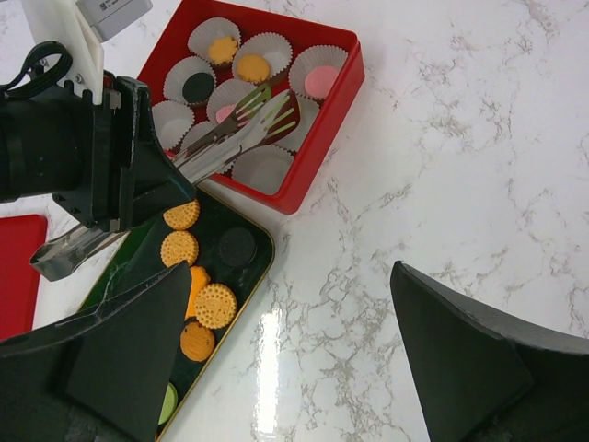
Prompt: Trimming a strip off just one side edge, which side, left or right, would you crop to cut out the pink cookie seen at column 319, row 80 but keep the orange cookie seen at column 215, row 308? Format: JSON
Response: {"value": "right"}

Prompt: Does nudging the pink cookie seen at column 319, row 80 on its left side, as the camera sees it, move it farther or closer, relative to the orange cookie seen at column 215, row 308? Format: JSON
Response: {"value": "farther"}

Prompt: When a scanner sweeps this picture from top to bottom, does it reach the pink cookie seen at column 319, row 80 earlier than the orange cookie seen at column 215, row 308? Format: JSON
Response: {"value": "yes"}

